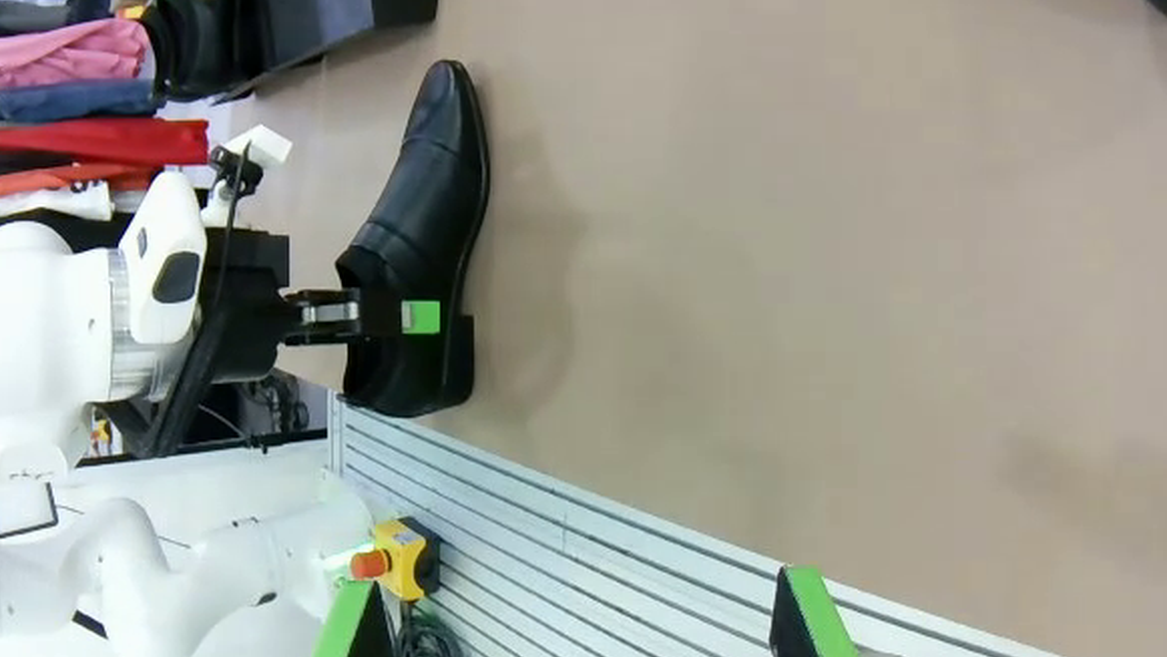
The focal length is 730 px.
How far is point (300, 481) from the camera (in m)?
1.230
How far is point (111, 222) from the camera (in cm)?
166.5
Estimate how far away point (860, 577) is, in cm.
35.1
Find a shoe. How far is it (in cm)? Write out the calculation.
Pixel: (414, 246)
Edges: (358, 233), (472, 242)
Size in pixels = sqrt((472 - 358)^2 + (242 - 233)^2) = 114 px
Physical size: about 8.5 cm
Distance from the camera = focal length * physical size / size in pixels = 730 * 8.5 / 114 = 54.4 cm
